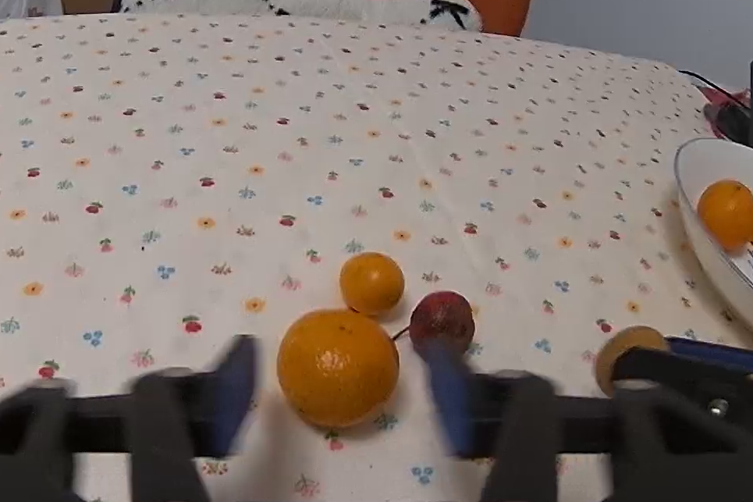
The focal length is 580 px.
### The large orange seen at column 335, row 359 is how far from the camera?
16.6 cm

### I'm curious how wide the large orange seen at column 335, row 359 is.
3.7 cm

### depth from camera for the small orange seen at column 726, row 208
28.1 cm

